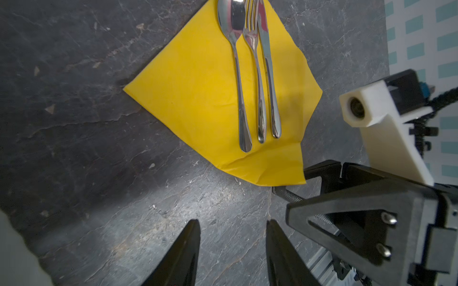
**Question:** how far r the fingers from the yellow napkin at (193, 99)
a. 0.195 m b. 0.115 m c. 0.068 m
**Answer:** b

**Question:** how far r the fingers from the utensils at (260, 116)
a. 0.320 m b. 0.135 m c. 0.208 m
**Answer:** b

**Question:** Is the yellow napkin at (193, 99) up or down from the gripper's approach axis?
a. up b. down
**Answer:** a

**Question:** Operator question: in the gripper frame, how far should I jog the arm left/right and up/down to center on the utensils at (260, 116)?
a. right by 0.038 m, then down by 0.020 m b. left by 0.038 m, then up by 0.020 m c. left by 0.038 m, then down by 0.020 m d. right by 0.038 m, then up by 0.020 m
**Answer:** d

